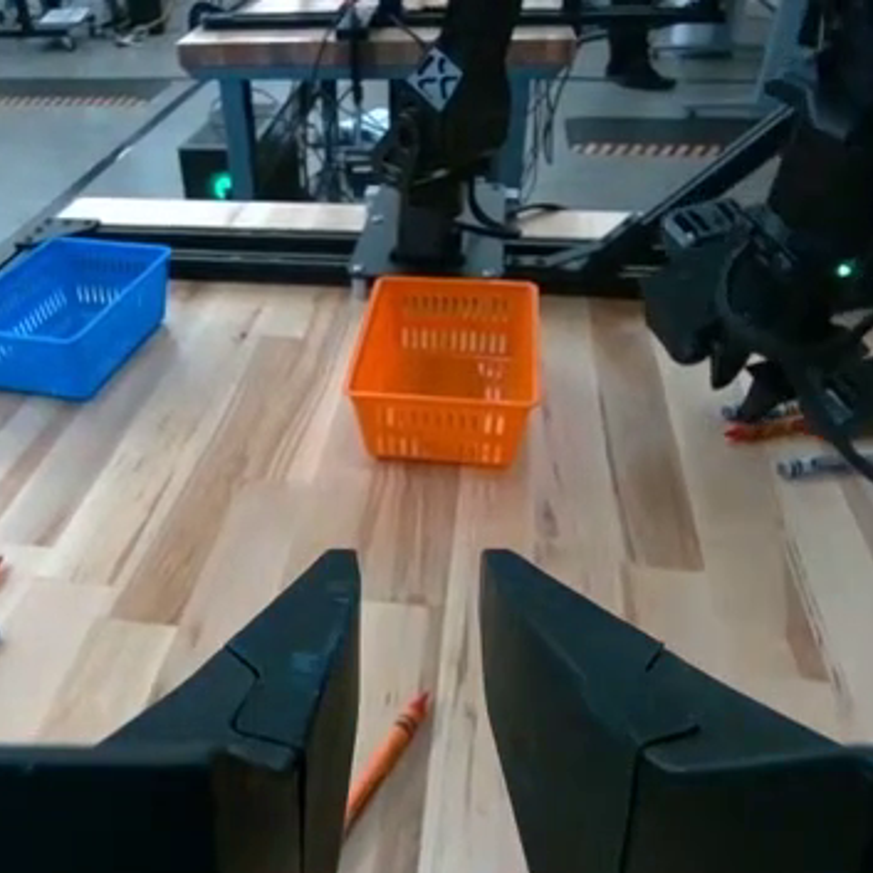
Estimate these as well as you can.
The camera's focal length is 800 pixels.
**Teleop check: in the wrist view, should I jog up or down to line up with the orange crayon seen at (387, 758), and how far in centimetres? Reply in plain English.**
It's 18.1 centimeters down.

**Along the approach direction, how far is the orange crayon seen at (387, 758) past the fingertips in centimetres? Reply in plain English.**
Around 17.6 centimeters forward.

